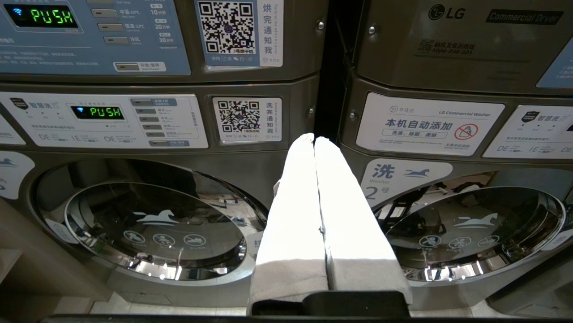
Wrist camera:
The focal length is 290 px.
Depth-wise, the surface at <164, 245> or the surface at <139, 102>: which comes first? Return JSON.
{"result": "surface at <139, 102>"}
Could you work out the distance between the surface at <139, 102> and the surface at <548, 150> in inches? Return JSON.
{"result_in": 25.0}
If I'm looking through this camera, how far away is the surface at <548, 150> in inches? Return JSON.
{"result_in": 18.7}
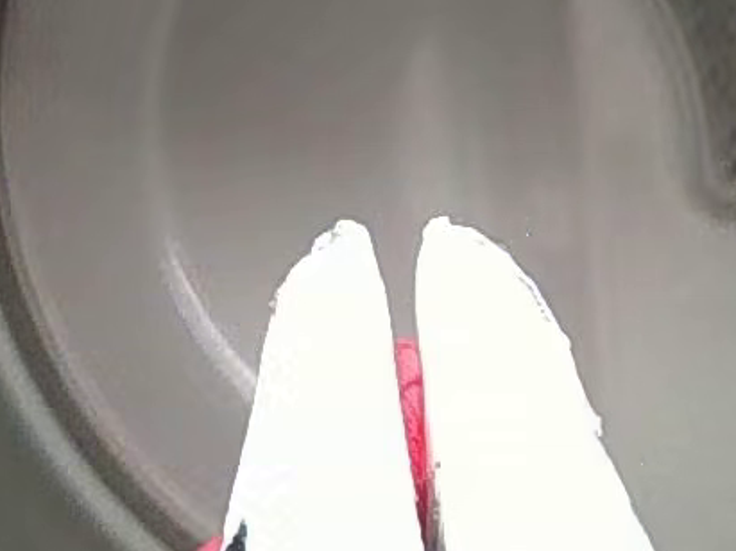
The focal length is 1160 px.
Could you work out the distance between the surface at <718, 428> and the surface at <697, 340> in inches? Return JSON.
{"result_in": 1.8}
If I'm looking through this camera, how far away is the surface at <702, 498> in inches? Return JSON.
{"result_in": 24.2}
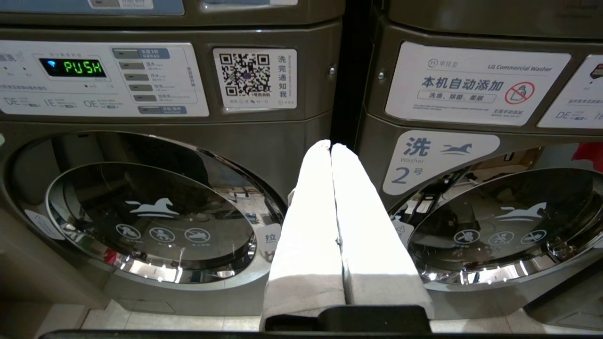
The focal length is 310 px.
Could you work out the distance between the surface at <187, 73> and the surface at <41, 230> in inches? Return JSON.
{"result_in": 23.2}
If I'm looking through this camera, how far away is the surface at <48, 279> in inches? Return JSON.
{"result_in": 35.6}
